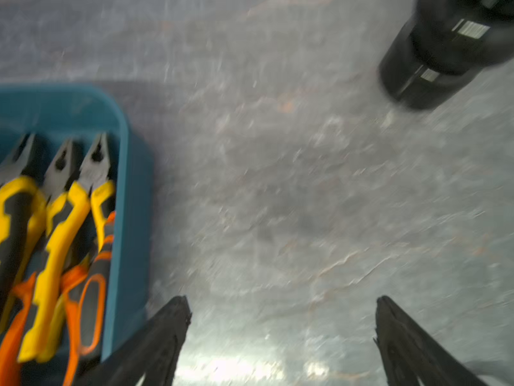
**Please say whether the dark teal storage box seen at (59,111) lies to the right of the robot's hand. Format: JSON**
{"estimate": false}

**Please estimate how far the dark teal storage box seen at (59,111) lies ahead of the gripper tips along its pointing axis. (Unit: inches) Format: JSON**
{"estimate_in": 5.9}

